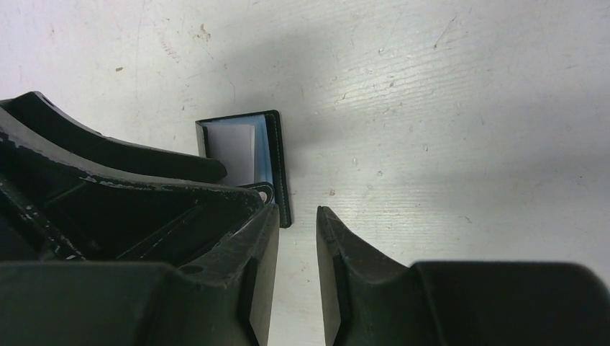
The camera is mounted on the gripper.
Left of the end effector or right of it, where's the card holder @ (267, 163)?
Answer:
My answer: left.
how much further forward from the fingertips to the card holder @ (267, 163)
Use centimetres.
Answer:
9.7 cm along the approach axis.
